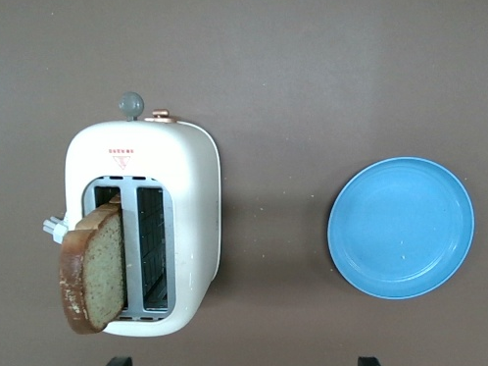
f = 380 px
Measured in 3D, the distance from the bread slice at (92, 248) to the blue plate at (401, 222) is 392 millimetres.
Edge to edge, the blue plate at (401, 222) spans 197 millimetres.
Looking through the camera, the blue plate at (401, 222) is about 528 millimetres away.
